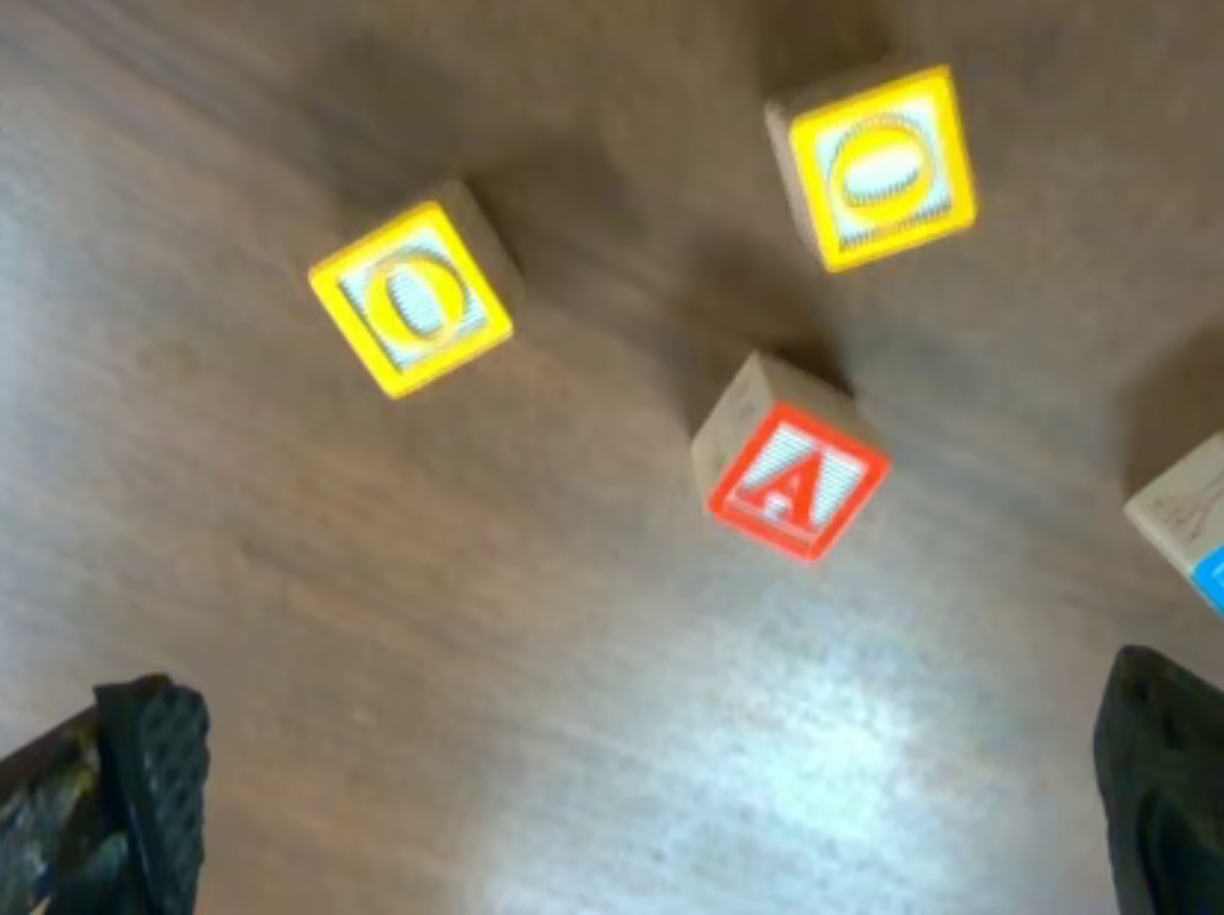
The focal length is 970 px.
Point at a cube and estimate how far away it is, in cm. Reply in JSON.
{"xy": [786, 451], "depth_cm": 20.2}
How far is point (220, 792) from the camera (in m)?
0.28
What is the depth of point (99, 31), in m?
0.20
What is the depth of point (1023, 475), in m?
0.24
